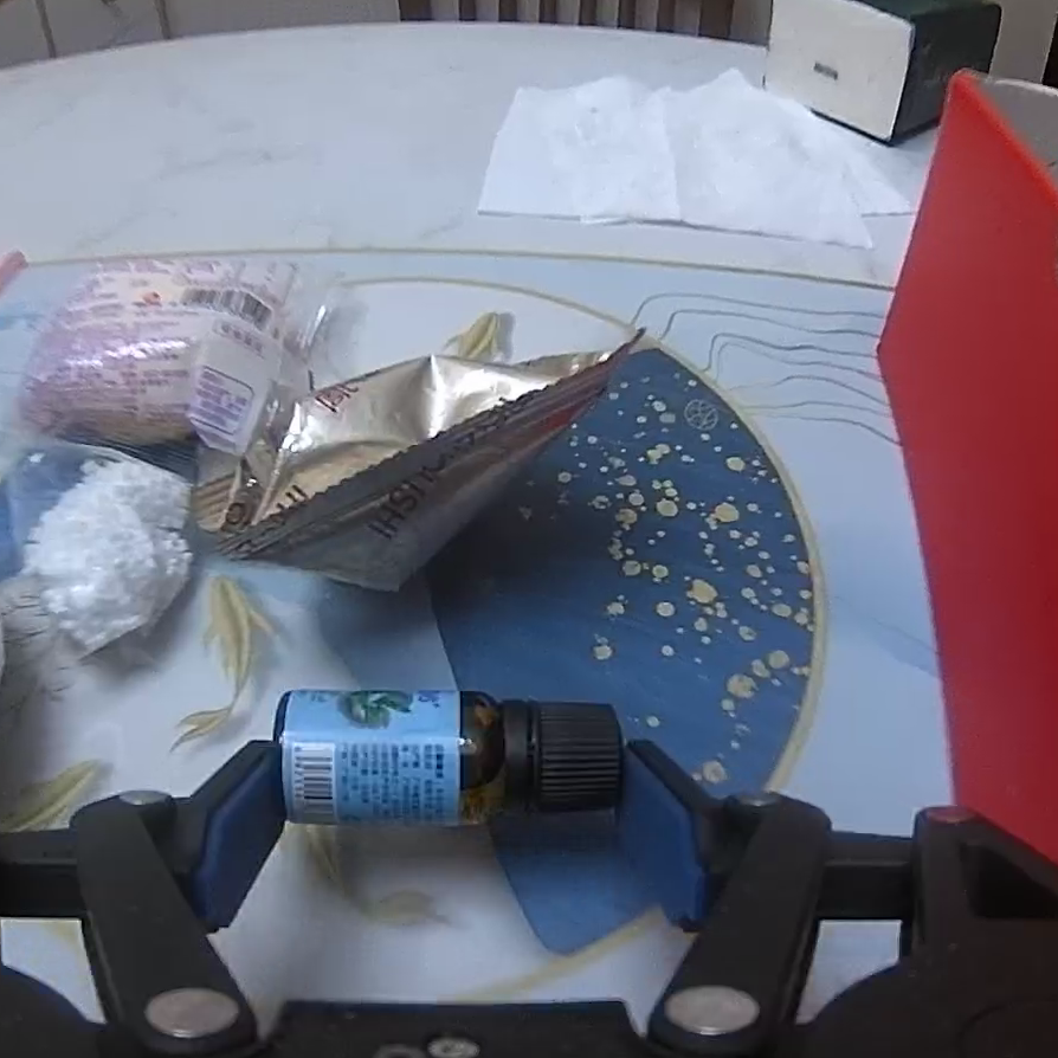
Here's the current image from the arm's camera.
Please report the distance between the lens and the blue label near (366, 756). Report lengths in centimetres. About 13.0 cm from the camera.
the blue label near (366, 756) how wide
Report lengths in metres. About 0.027 m, judging by the image.
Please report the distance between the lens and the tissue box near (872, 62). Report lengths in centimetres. Looks like 36.1 cm.
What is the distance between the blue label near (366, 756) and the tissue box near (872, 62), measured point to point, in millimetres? About 427 mm, straight-line.
